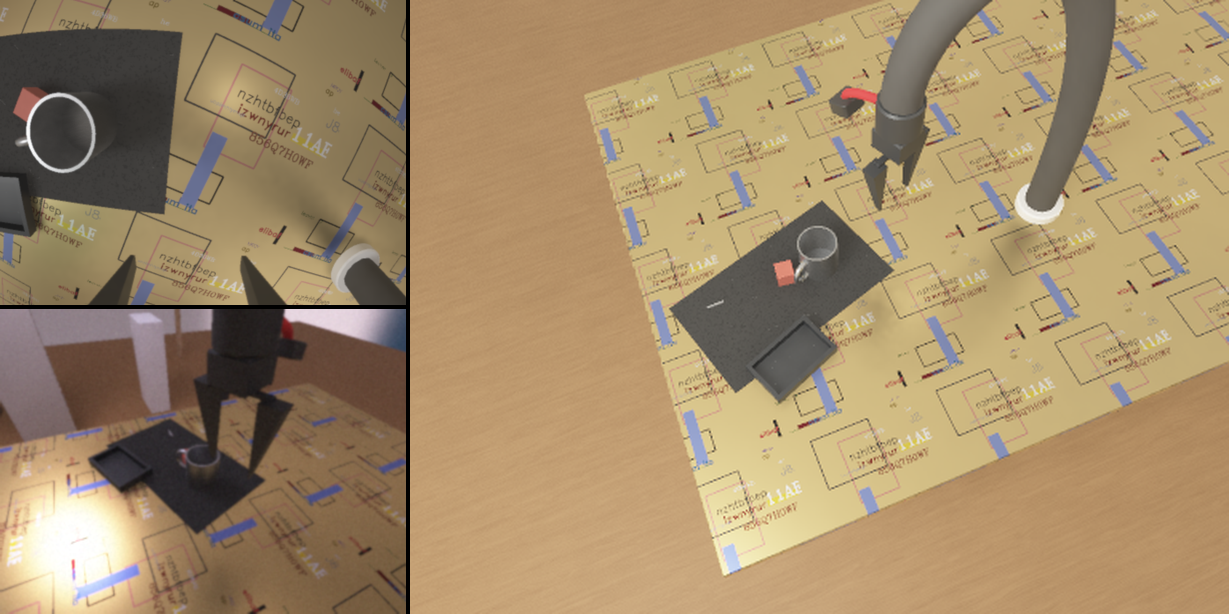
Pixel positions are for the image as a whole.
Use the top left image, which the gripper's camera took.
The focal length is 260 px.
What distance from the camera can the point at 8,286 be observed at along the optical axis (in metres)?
0.34

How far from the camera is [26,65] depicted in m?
0.27

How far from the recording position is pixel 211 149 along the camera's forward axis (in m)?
0.30

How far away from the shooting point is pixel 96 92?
11.08 inches

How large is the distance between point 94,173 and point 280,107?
0.784 feet

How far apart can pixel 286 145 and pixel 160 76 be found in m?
0.17

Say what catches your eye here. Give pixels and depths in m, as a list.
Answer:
- cube [28, 101]: 0.246 m
- mug [69, 130]: 0.285 m

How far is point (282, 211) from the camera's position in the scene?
32.8 cm

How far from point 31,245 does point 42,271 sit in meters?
0.05

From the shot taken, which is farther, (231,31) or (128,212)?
(128,212)

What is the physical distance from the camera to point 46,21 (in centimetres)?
25.7

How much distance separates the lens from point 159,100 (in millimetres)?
288

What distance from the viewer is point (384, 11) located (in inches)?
10.74

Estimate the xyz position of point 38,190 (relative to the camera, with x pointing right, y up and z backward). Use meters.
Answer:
(-0.222, -0.048, -0.303)

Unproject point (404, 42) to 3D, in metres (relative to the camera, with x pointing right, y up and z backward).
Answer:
(0.299, 0.168, -0.283)

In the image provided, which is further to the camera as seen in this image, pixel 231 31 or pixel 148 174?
pixel 148 174

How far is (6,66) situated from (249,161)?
342 millimetres
